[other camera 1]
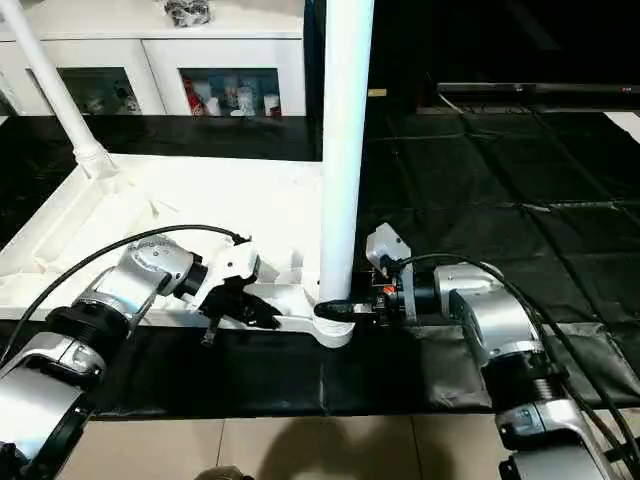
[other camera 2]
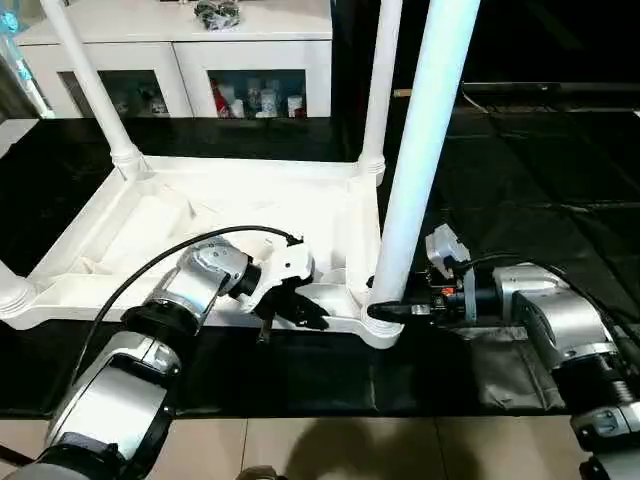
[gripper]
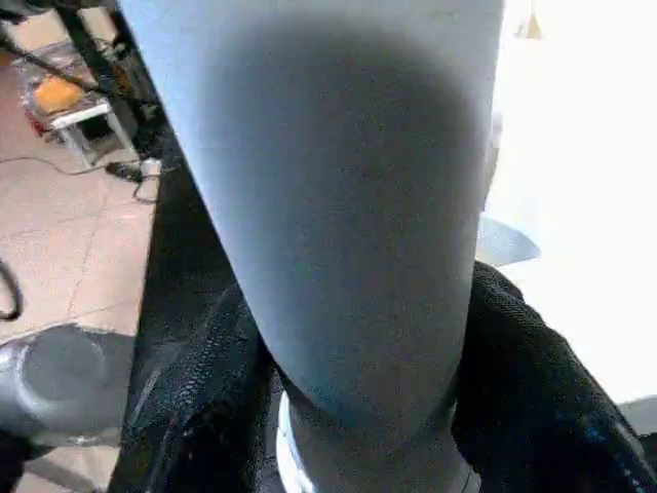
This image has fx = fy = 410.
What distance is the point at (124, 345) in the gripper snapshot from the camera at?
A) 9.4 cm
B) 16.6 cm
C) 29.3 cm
C)
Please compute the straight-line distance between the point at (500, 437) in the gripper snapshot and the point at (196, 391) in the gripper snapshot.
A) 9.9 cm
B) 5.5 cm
B)
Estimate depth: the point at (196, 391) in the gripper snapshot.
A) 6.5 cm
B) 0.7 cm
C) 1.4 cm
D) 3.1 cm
A)
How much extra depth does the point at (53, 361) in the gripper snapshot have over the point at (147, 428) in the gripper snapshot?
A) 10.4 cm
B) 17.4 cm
B)
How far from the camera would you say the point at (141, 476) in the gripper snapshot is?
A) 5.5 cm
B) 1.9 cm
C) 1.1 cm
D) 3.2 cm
A)
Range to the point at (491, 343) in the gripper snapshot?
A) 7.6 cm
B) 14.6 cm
A)
